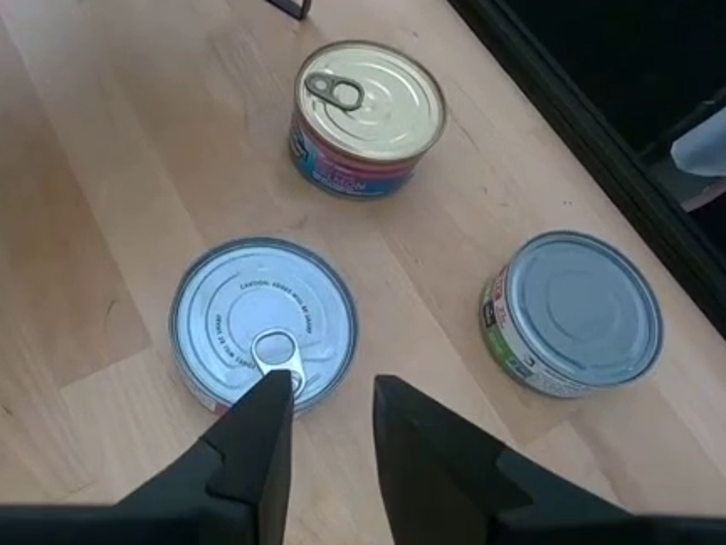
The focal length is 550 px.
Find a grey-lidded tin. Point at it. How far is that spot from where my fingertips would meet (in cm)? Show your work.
Where the fingertips would meet: at (339, 391), depth ≈ 10.9 cm
Grey-lidded tin: at (263, 306), depth ≈ 24.7 cm
Forward = object depth - fingertip depth = 24.7 - 10.9 = 13.8 cm
Right of the fingertips ≈ -2.1 cm
Down from the fingertips ≈ -1.5 cm
Distance = √(forward² + right² + down²) = √(13.8² + (-2.1)² + (-1.5)²) = 14.0 cm
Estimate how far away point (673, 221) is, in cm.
32.5
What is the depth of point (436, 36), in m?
0.383
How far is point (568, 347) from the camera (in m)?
0.259
